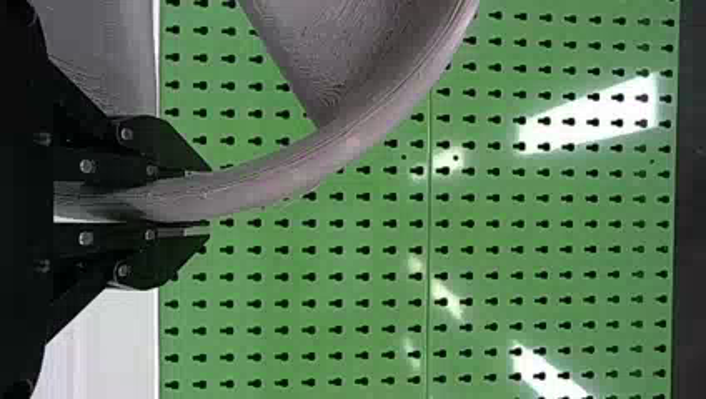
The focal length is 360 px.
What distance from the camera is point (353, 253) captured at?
0.67 metres

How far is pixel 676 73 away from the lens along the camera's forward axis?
707mm

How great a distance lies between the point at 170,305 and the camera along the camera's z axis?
0.65 metres

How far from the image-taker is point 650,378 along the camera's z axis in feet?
2.33

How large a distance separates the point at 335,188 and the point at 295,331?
274 millimetres

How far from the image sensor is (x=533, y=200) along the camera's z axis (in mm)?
687

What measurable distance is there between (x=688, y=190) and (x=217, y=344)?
1.12 meters

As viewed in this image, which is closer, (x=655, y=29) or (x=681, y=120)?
(x=655, y=29)

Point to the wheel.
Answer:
[333,153]

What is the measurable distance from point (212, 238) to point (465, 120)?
52.0 centimetres

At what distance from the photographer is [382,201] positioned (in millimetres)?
669

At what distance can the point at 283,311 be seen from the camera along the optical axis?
659 mm

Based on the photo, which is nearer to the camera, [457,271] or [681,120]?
[457,271]

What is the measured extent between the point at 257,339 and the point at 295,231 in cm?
21.0

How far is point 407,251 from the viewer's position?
2.210ft

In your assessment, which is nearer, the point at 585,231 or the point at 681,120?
the point at 585,231

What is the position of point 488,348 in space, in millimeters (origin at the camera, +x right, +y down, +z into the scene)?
(256, 279, 684)

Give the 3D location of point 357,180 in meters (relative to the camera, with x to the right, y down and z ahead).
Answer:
(0.004, -0.042, 0.666)
